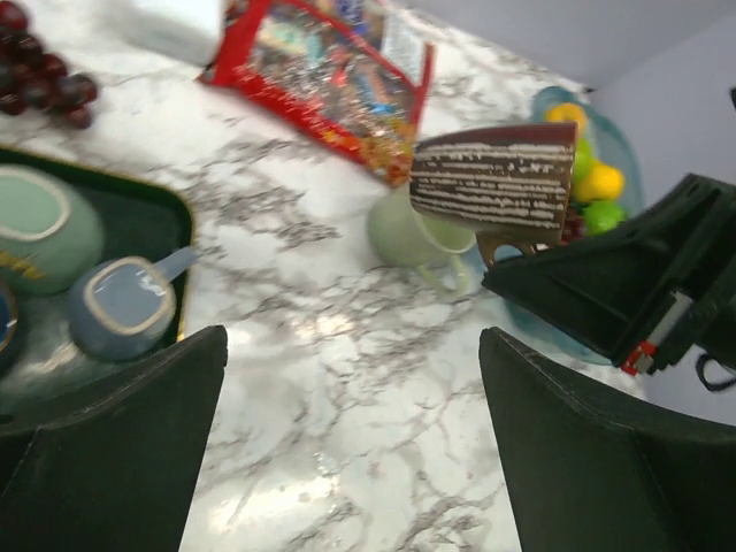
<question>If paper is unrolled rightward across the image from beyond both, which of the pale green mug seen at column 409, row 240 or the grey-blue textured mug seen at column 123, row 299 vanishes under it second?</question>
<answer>the pale green mug</answer>
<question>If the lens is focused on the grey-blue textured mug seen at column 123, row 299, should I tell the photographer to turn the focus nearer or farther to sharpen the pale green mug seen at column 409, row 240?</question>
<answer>farther</answer>
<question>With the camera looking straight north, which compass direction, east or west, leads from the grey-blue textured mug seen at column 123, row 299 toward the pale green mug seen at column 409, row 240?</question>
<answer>east</answer>
